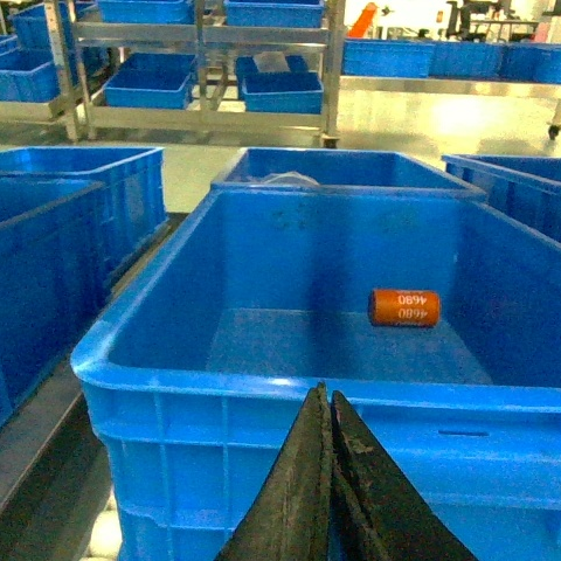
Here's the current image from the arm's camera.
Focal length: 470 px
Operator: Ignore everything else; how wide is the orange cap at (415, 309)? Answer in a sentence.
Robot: A gripper closing on the orange cap at (415, 309) needs an opening of about 1.7 in.
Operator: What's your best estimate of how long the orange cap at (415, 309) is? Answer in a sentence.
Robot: The longest visible dimension of the orange cap at (415, 309) is 3.3 in.
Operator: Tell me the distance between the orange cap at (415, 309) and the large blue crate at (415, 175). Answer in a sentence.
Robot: The Euclidean distance from the orange cap at (415, 309) to the large blue crate at (415, 175) measures 15.2 in.
